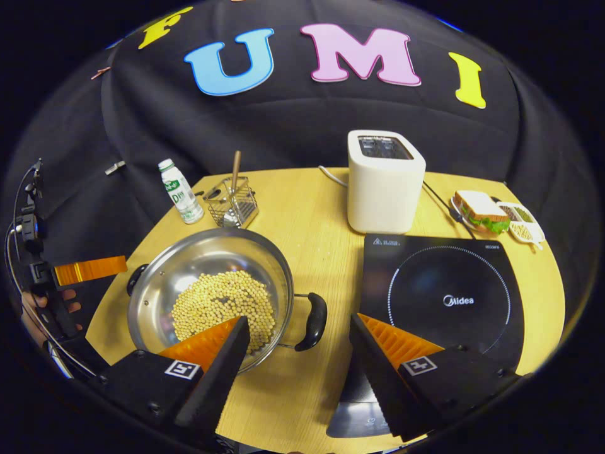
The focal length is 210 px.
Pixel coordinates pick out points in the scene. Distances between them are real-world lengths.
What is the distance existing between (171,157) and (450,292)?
956 millimetres

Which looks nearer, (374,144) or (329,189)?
(374,144)

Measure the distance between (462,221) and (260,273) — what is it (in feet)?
1.40

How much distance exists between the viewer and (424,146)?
23.59 inches

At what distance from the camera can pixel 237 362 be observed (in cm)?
9.7

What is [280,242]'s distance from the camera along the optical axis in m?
0.41

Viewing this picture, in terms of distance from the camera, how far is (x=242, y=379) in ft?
0.63

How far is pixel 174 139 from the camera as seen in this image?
60.6 centimetres

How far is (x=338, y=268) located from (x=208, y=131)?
0.71 metres

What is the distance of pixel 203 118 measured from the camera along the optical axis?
59.2 cm

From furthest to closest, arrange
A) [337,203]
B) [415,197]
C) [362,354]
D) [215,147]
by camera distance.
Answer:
1. [215,147]
2. [337,203]
3. [415,197]
4. [362,354]

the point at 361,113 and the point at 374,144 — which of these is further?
the point at 361,113

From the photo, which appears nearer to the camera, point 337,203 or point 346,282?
point 346,282

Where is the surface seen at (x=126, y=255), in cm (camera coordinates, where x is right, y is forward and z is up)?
(-96.1, 79.5, -16.7)

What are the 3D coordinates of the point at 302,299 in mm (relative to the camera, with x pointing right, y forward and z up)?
(0, 297, -126)

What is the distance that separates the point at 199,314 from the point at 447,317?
1.205ft

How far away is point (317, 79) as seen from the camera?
481 mm

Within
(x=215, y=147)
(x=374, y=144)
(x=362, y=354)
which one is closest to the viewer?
(x=362, y=354)

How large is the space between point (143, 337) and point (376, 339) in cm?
31.7

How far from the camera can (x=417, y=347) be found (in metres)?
0.08

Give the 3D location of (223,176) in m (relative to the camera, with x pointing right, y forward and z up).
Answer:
(-0.306, 0.731, 0.223)

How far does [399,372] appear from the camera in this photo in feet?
0.20

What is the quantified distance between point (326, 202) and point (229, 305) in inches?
13.46
